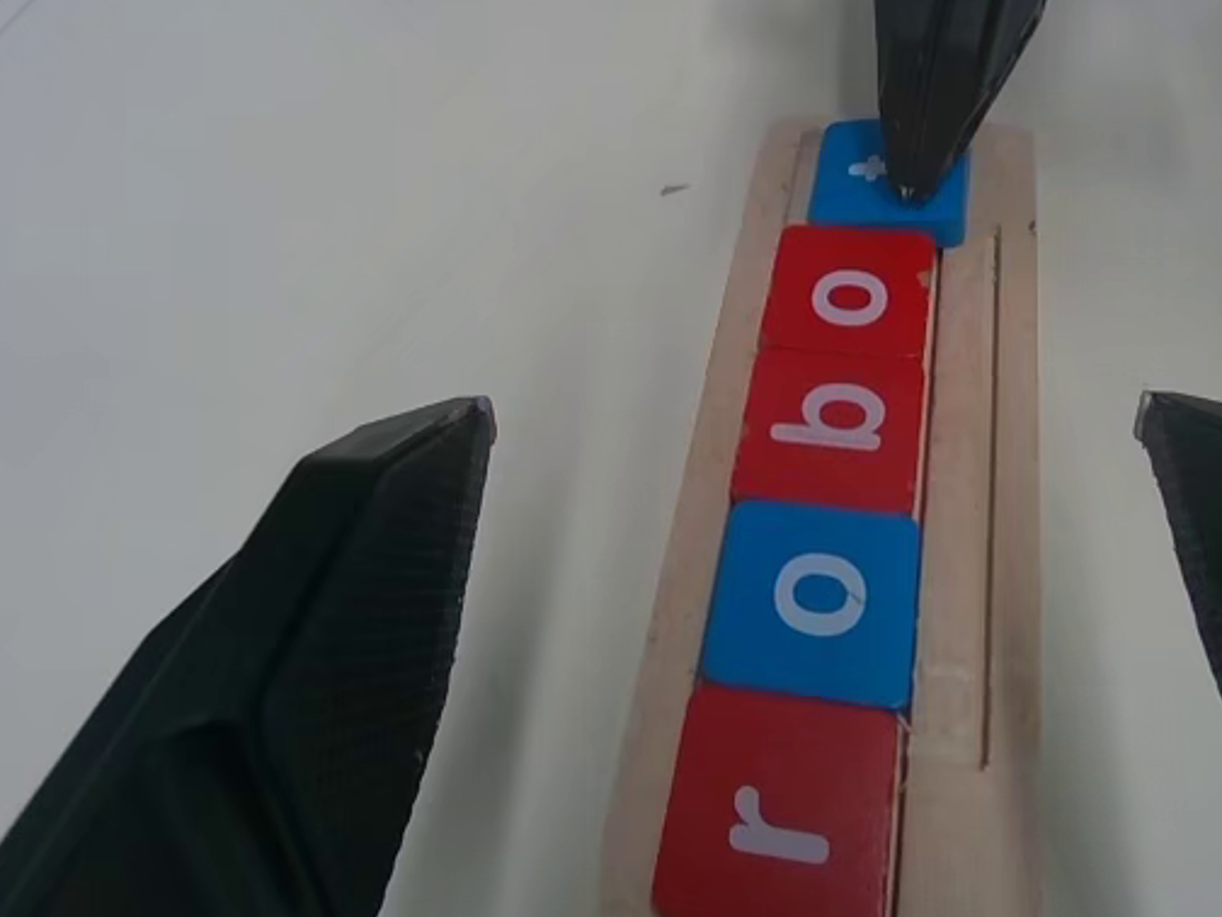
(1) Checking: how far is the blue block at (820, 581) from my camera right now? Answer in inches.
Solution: 5.2
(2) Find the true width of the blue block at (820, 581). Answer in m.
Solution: 0.028
